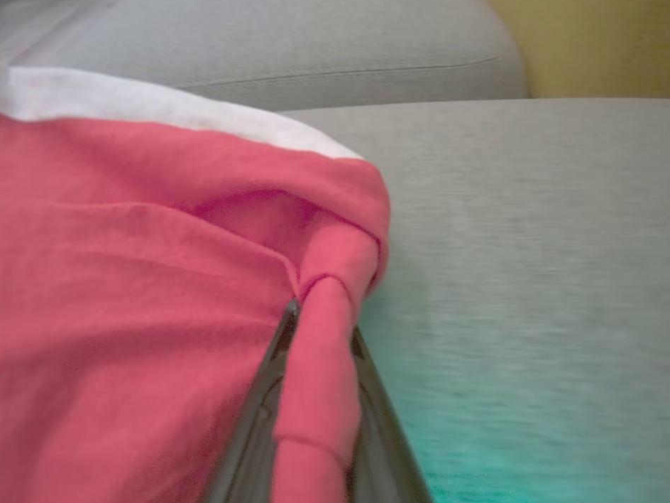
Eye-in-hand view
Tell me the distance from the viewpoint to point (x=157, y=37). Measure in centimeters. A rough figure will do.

around 40 cm

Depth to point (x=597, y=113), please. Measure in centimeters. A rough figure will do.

around 23 cm

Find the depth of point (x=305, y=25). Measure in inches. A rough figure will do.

around 15 in

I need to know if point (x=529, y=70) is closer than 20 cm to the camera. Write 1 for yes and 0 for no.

0

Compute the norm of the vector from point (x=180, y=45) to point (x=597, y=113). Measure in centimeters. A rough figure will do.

around 39 cm

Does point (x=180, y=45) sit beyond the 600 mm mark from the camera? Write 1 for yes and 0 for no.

0

